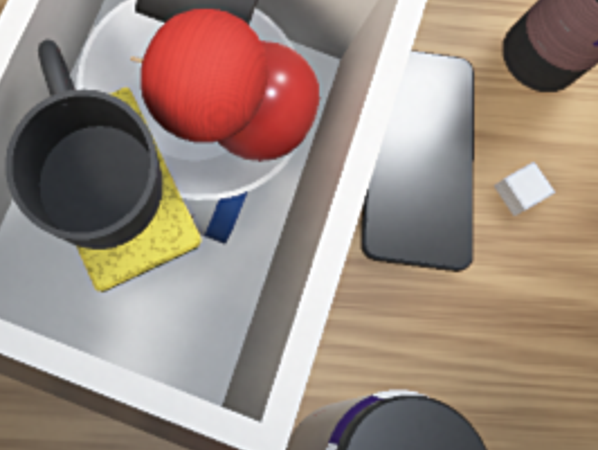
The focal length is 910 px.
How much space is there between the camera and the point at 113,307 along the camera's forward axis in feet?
1.890

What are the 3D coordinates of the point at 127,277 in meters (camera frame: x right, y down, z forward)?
(-0.092, 0.028, 0.484)

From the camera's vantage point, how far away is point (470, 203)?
0.642m

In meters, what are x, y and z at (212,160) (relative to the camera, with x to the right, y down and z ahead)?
(-0.053, -0.039, 0.555)

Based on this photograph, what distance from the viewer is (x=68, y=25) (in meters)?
0.538

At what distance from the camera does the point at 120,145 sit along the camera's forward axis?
1.585ft

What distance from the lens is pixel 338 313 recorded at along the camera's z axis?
61.1 centimetres

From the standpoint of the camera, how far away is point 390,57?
473 mm

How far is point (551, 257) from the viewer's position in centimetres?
65.4

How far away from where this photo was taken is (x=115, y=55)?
1.801 ft

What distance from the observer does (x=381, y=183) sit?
2.072 feet
